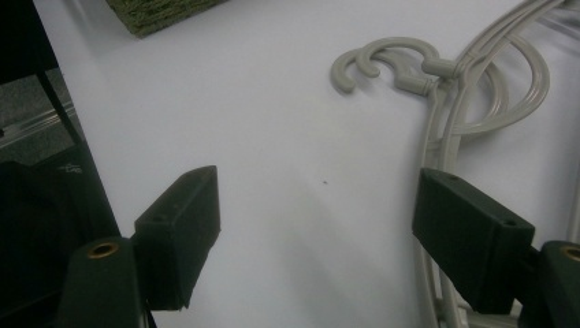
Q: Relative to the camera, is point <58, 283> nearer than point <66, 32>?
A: Yes
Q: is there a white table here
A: Yes
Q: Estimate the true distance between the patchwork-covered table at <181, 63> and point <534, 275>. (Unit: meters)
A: Not visible
